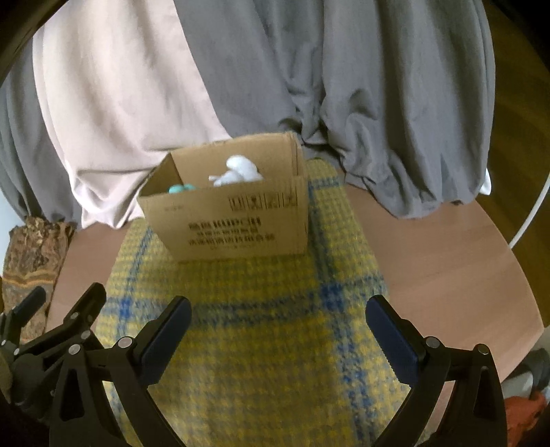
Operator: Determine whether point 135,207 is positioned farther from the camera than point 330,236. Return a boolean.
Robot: true
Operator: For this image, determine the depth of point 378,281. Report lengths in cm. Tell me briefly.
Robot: 29.2 cm from the camera.
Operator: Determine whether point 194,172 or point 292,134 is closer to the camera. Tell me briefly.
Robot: Point 292,134 is in front.
